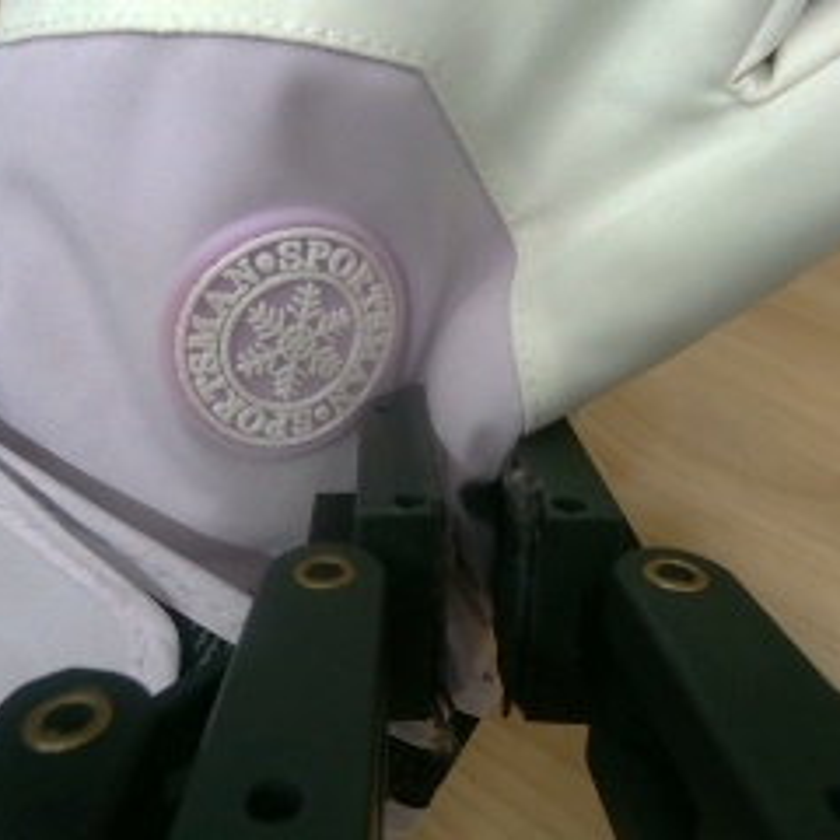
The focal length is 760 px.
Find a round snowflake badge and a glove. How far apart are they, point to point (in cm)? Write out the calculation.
Round snowflake badge: at (292, 313), depth: about 8.8 cm
Glove: at (292, 208), depth: about 8.2 cm
Gap across the image: about 1.1 cm
Depth gap = 8.8 - 8.2 = 0.6 cm
Total distance = sqrt(gap across the image^2 + depth gap^2) = sqrt(1.1^2 + 0.6^2) = 1.3 cm
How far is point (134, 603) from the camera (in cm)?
9.2
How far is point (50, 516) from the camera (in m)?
0.091
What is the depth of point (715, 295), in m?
0.088
